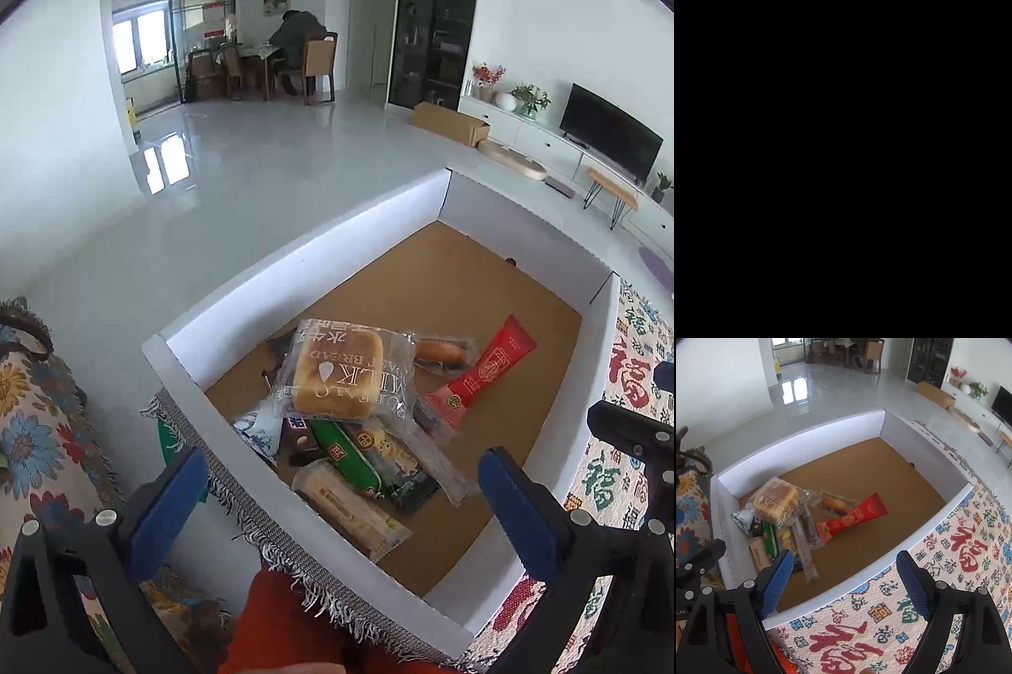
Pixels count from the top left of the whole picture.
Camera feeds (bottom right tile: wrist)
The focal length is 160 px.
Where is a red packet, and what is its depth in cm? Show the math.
Pixel: (853, 519)
Endpoints: (818, 534), (882, 502)
Size in pixels = sqrt((882 - 818)^2 + (534 - 502)^2) = 72 px
Real size: about 13.2 cm
Distance = focal length * real size / size in pixels = 160 * 13.2 / 72 = 29.3 cm
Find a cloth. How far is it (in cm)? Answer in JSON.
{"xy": [975, 545], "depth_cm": 29.5}
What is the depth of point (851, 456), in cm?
40.4
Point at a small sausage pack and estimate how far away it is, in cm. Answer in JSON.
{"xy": [835, 503], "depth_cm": 31.1}
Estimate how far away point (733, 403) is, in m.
1.13
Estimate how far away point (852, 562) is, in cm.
27.6
